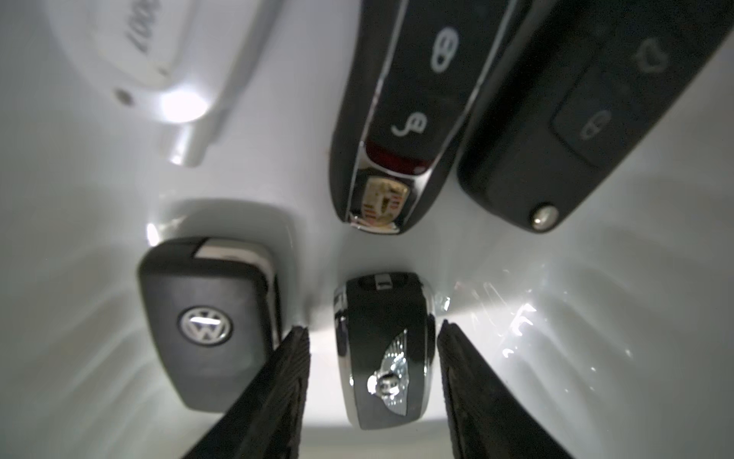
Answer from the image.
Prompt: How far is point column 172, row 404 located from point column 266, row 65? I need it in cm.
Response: 12.5 cm

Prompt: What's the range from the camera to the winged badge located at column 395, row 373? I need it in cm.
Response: 8.8 cm

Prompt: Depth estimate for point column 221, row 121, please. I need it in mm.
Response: 65 mm

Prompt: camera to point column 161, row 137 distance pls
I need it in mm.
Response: 63 mm

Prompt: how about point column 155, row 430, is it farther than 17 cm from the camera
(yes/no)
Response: No

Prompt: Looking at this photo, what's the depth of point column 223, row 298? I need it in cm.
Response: 7.4 cm

